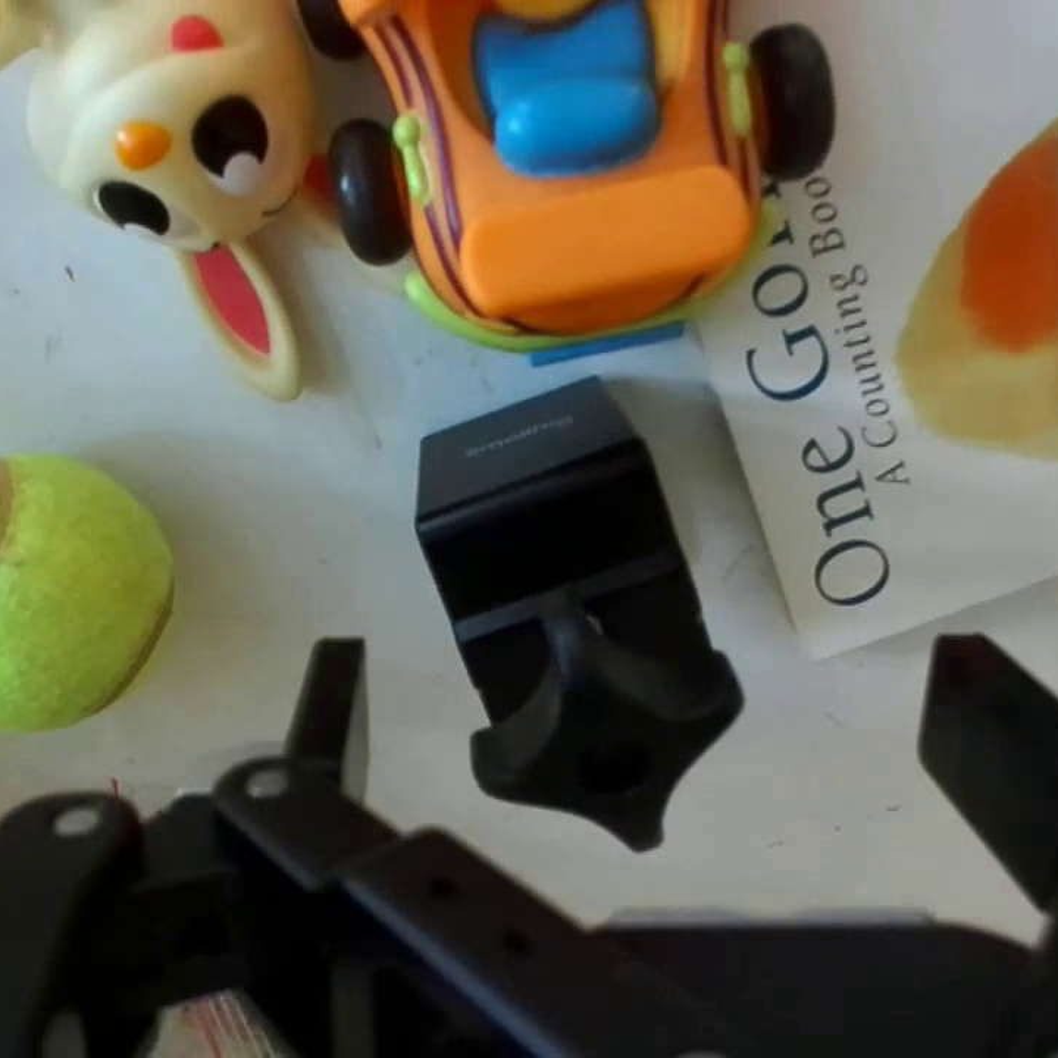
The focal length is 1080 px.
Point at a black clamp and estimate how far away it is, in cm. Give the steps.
Pixel: (556, 485)
Opposite edges: (465, 668), (694, 586)
Span in the image = √((694 − 465)² + (668 − 586)²) = 243 px
Real span ≈ 4.6 cm
Distance = focal length × real span / span in the image = 1080 × 4.6 / 243 = 20.4 cm
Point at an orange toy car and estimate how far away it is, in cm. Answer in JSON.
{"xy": [612, 234], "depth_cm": 17.5}
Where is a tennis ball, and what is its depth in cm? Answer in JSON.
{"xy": [27, 587], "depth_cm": 21.4}
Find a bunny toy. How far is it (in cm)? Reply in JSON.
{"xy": [163, 132], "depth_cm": 19.2}
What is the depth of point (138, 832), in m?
0.112
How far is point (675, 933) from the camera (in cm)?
9.6
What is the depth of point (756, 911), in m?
0.313
